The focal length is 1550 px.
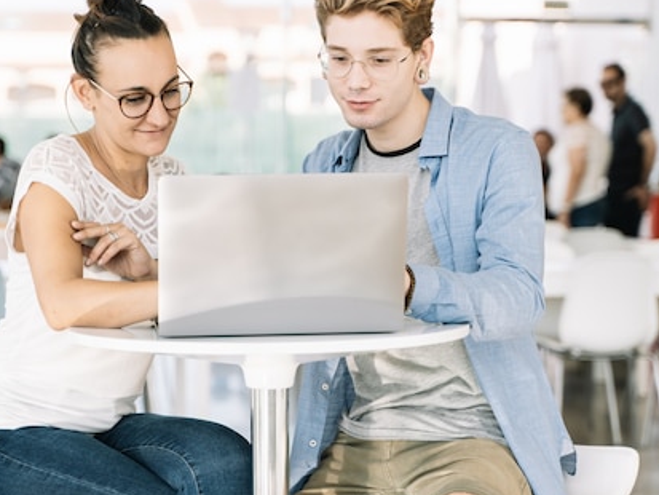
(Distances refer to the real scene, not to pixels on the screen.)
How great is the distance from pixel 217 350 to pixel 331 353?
18 centimetres

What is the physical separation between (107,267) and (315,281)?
58 centimetres

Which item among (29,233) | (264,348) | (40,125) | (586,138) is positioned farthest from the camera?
(40,125)

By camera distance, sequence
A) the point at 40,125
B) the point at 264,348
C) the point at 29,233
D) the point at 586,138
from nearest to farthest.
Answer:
the point at 264,348 < the point at 29,233 < the point at 586,138 < the point at 40,125

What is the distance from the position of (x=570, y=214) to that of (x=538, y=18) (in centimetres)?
328

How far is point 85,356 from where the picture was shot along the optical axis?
2579 millimetres

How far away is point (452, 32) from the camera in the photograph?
12.6m

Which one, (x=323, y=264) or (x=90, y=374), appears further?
(x=90, y=374)

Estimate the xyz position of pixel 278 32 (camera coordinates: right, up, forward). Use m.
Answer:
(-0.42, 1.75, 12.66)

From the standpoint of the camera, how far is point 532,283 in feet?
8.21

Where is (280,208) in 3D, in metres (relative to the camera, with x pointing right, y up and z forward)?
(-0.07, 0.05, 2.06)

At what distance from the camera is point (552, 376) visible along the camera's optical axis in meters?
7.72

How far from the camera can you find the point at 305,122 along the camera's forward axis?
1284 cm

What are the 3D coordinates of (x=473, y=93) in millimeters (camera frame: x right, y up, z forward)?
(1154, 1238, 12481)

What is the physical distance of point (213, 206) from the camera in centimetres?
204

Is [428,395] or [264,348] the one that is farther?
[428,395]

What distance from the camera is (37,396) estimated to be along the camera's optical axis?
256 cm

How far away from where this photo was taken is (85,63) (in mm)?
2633

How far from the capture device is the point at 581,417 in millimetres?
6840

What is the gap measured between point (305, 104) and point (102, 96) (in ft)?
33.6

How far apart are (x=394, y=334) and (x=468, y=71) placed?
10.6 meters

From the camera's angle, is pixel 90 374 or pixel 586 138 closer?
pixel 90 374

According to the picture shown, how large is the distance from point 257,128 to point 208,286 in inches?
424
